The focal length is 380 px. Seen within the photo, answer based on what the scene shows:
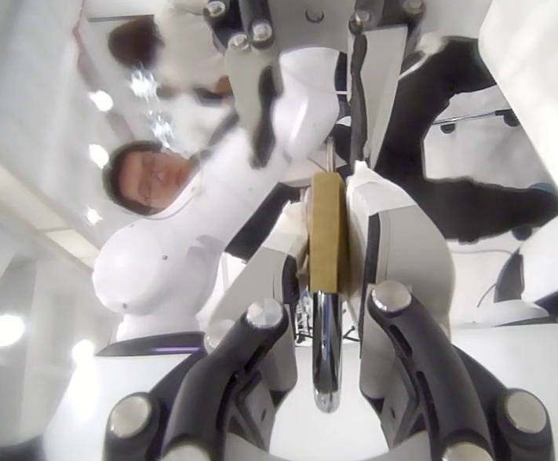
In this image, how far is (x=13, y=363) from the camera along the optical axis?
4.49 m

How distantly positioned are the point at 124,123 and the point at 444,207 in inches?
191.18

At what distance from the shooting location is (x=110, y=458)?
71 mm

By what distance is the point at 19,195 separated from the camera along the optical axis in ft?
14.38

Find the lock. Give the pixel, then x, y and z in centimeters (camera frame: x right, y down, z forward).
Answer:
(326, 245), at (1.4, 0.5, 10.9)

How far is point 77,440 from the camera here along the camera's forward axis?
14.53 inches

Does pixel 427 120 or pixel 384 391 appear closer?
pixel 384 391

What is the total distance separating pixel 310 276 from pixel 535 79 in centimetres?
41.7

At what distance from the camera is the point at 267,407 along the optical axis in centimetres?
8.8

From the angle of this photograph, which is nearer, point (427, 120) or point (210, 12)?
point (210, 12)

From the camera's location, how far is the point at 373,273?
97 millimetres

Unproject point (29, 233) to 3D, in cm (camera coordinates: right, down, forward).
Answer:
(-287.1, 3.9, 480.2)

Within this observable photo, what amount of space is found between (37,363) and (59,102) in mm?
2951

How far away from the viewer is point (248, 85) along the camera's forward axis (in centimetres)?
15.3

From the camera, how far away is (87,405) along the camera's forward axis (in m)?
0.39

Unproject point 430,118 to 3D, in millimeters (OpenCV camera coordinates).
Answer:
(388, -285, 914)

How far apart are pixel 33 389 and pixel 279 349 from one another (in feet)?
17.65

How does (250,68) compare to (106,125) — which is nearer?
(250,68)
